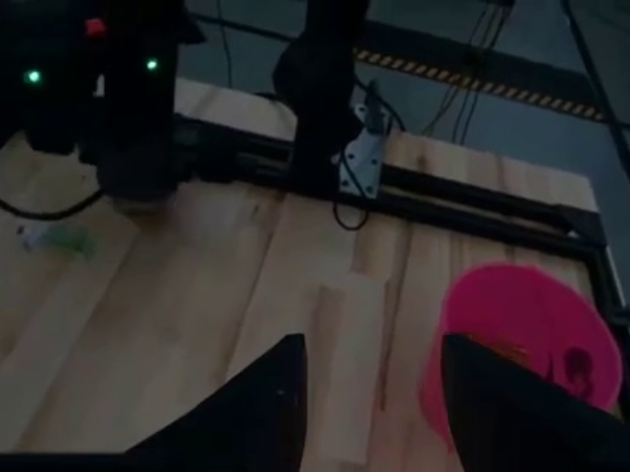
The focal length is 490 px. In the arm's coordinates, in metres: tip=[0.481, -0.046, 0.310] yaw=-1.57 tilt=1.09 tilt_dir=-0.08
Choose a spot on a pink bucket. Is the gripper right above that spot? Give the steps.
Pink bucket: pixel (518, 312)
Going straight down, the gripper lands: below the image
Gap right in the image ≈ 0.196 m
Gap up in the image ≈ 0.208 m
Image right, in the arm's axes = (cos(yaw), sin(yaw)) = (cos(-1.57), sin(-1.57)) = (0.001, -1.000)
Image up, in the arm's axes = (-sin(yaw), cos(yaw)) = (1.000, 0.001)
Move = gap right × image right + gap up × image up = 0.196 × (0.001, -1.000) + 0.208 × (1.000, 0.001) = (0.208, -0.196) m
Goal = tip + move = (0.481, -0.046) + (0.208, -0.196) = (0.689, -0.242) m
Distance to move = √(0.208² + (-0.196)²) = 0.286 m
Lined up (within 0.02 m)? 0.286 ≥ 0.02, so no
